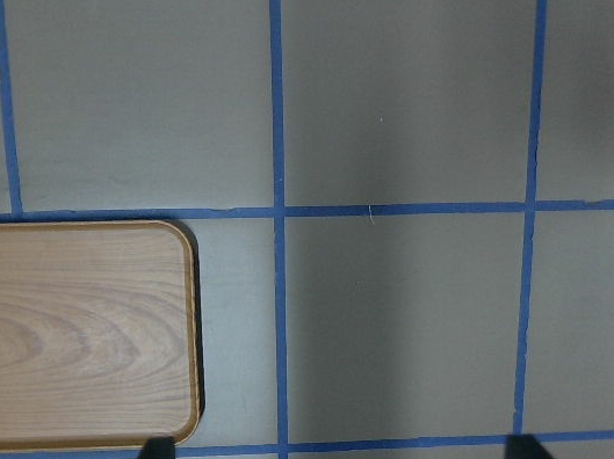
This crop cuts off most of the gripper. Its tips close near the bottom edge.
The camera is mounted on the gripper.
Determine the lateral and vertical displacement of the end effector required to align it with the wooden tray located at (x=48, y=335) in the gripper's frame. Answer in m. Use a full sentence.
Aligning the claw with the wooden tray located at (x=48, y=335) in gripper coordinates takes 0.250 metres left and 0.057 metres down.
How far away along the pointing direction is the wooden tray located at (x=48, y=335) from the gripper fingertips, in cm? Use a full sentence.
Along where the gripper points, the separation between its tips and the wooden tray located at (x=48, y=335) is 35.2 centimetres.
